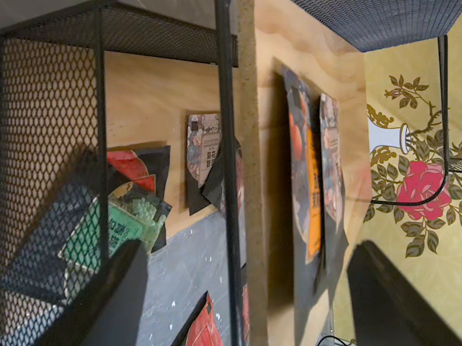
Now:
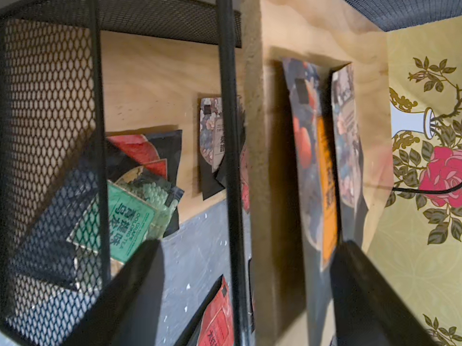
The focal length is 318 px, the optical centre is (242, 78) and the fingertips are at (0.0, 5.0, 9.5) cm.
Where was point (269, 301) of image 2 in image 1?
[262, 298]
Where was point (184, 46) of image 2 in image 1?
[172, 64]
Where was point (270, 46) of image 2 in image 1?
[263, 70]
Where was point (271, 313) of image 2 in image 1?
[263, 309]
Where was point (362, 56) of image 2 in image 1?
[341, 76]
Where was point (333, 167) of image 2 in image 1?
[319, 176]
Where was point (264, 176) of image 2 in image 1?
[258, 185]
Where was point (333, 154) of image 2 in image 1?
[319, 163]
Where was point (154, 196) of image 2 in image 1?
[143, 211]
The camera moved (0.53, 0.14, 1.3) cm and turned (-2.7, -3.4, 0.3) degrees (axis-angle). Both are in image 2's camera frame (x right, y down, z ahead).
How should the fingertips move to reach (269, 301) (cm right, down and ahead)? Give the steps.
Match in image 1: (262, 298)
Lens distortion: small
Without the rotation = (262, 298) rotated by (2.7, 3.4, -0.3) degrees = (281, 277)
Disparity in y = 277 − 301 = -24 px
Pixels from centre = 277 − 78 = 199 px
Depth = (focal length × move down − pixels from centre × move ahead) ÷ disparity = (318 × 0.14 − 199 × 1.3) ÷ (-24) = (44.52 − 258.7) ÷ (-24) = -214.18 ÷ (-24) = 8.9 cm
Right of the camera ≈ 0.7 cm
Down from the camera ≈ 5.9 cm
Offset = (right, down, depth) − fingertips = (0.7, 5.9, 8.9) − (0.0, 5.0, 9.5) = (0.7, 0.9, -0.6) cm
If I closed now, would that point be between the fingertips? yes
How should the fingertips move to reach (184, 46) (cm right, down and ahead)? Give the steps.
Match in image 1: (172, 64)
Lens distortion: small
Without the rotation = (172, 64) rotated by (2.7, 3.4, -0.3) degrees = (191, 49)
Disparity in x = 191 − 184 = 7 px, too small to triangulate
Estimated depth ≈ 29.1 cm
Right of the camera ≈ -5.3 cm
Down from the camera ≈ -2.7 cm
Offset = (right, down, depth) − fingertips = (-5.3, -2.7, 29.1) − (0.0, 5.0, 9.5) = (-5.3, -7.7, 19.6) cm
If I closed now, would that point be between the fingertips? no
